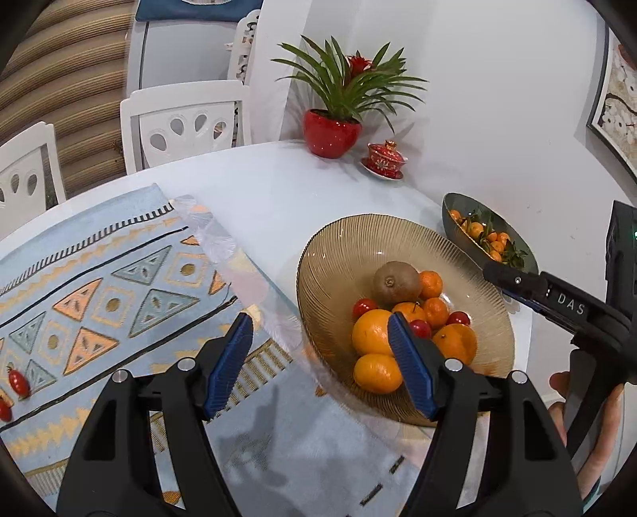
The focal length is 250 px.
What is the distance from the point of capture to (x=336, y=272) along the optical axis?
28.6cm

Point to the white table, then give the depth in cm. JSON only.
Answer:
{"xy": [279, 191], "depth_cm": 43.9}

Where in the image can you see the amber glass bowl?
(339,255)

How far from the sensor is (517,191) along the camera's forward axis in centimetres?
43.1

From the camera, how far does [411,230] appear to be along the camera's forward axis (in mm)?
330

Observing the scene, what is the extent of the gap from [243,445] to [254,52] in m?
0.908

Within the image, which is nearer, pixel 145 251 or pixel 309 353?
pixel 309 353

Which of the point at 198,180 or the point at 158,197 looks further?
the point at 198,180

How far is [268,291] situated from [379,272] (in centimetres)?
12.7

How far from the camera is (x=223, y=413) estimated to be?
0.160 metres

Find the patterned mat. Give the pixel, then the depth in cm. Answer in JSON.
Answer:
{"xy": [120, 302], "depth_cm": 19.2}

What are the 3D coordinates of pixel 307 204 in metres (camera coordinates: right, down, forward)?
(-0.019, -0.090, 0.429)

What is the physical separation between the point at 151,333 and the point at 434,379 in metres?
0.234

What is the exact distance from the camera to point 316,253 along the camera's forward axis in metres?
0.253

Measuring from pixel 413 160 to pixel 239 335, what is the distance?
65.1cm

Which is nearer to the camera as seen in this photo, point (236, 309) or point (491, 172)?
point (236, 309)

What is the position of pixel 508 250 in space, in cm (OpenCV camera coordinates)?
(39.6, -0.9, 40.1)

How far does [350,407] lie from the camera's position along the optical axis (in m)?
0.187

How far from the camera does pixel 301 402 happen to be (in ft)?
0.600

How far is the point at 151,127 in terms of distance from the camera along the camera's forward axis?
427 mm
